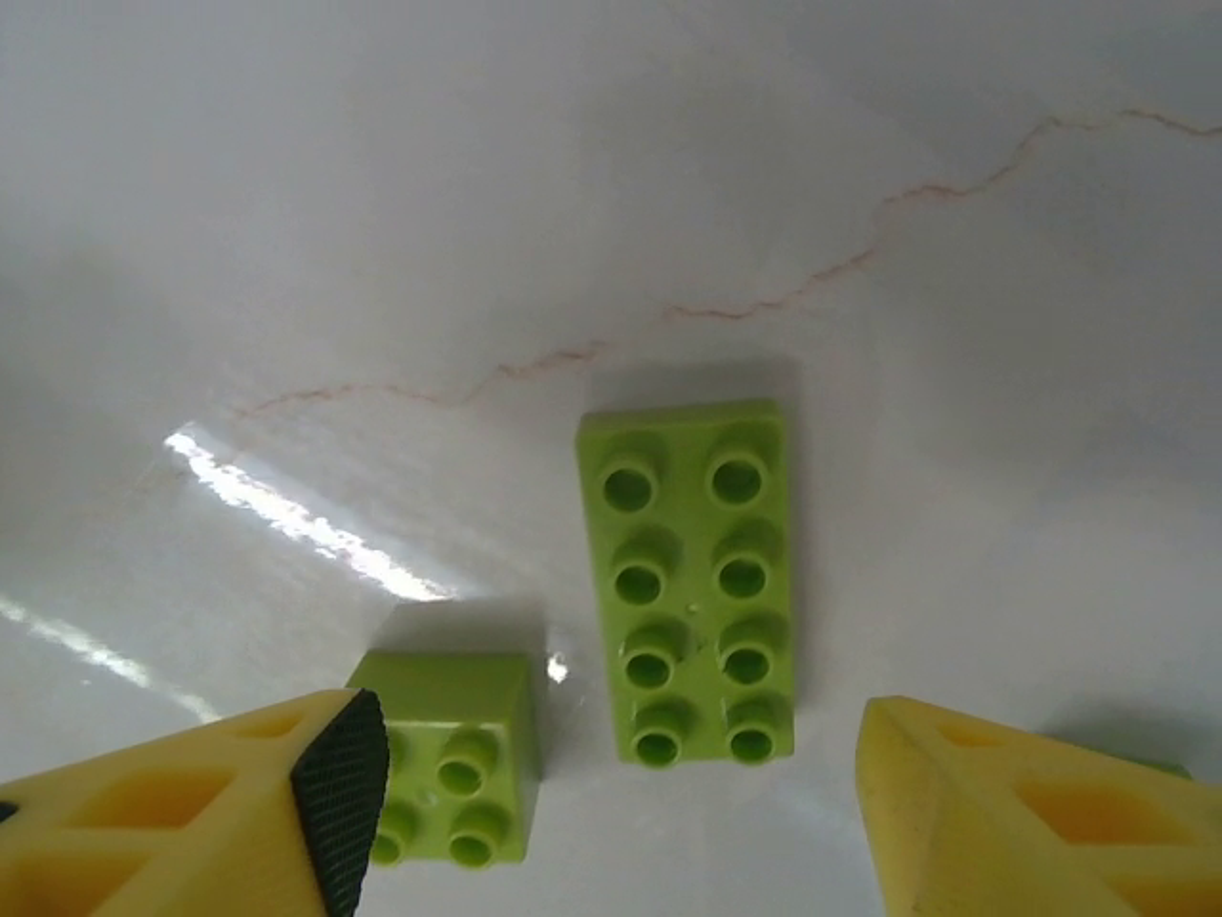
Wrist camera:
Sweeping a sheet leftward across the whole view, which ends up covered first: the square green brick @ (449,755) or the long green brick @ (688,583)? Format: JSON
=> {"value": "the long green brick"}
If the square green brick @ (449,755)'s image x-coordinate (increasing rightward) were mistakenly reported using the long green brick @ (688,583)'s, would the value be too large or too small? Format: JSON
=> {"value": "too large"}
